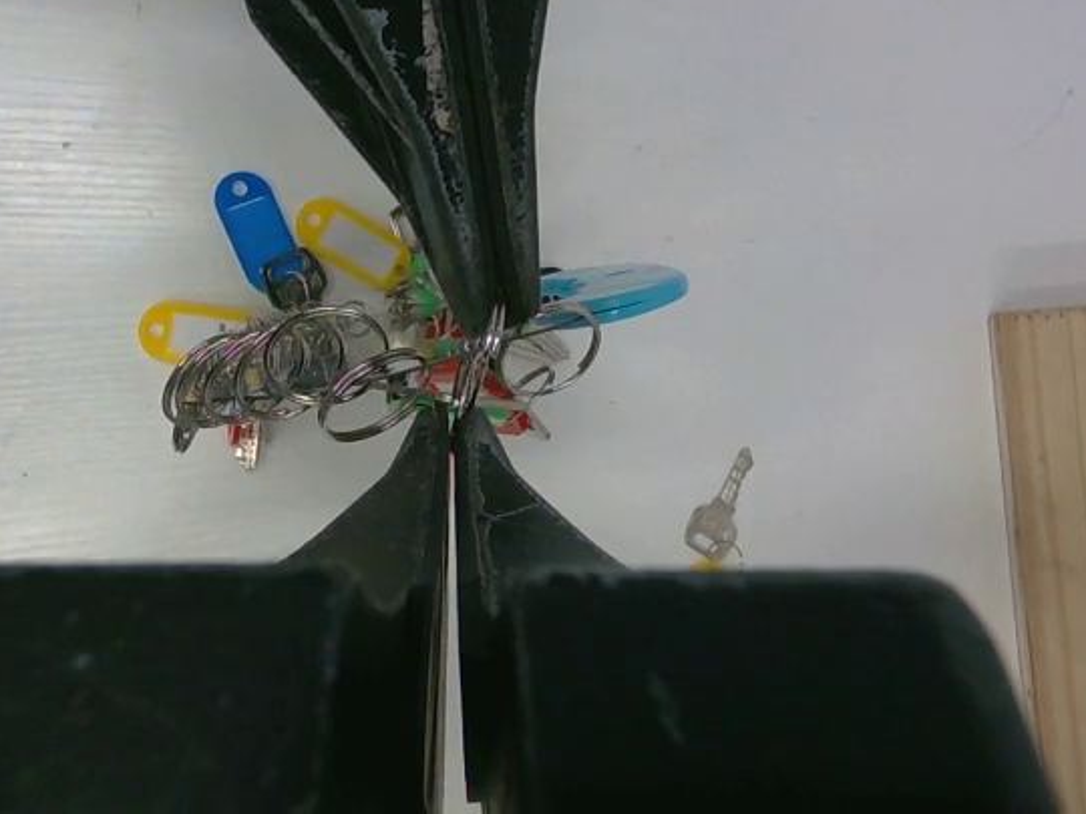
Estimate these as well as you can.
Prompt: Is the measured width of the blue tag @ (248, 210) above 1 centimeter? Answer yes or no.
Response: Yes.

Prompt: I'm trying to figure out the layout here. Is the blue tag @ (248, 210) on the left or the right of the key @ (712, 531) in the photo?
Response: left

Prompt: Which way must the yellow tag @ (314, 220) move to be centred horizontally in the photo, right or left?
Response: right

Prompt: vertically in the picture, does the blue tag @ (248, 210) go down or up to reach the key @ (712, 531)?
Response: down

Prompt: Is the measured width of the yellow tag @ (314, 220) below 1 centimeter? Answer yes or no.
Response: No.

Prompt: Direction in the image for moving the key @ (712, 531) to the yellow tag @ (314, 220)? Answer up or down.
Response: up

